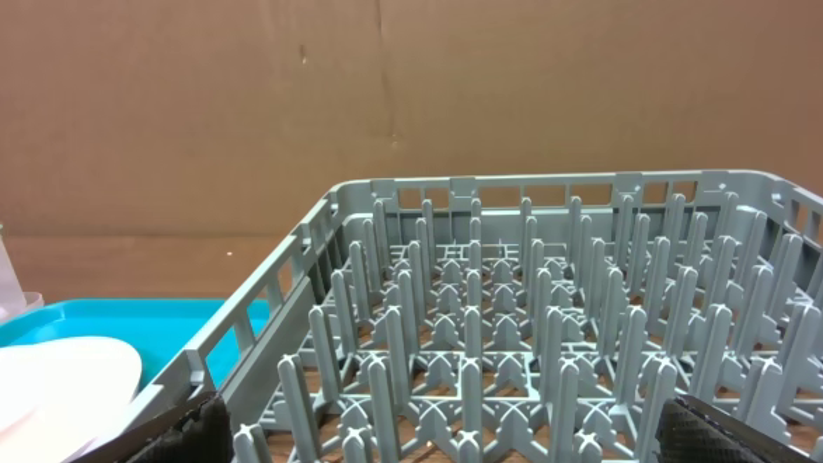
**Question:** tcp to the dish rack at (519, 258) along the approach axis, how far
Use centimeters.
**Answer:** 39.9 centimeters

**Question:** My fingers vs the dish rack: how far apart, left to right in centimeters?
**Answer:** right 8.3 centimeters

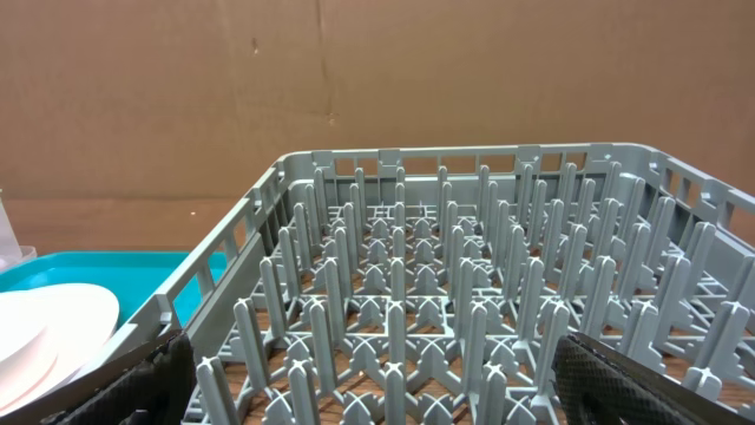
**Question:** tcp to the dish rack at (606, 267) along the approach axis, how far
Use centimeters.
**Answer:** 16.9 centimeters

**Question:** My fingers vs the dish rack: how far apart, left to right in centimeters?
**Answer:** right 17.2 centimeters

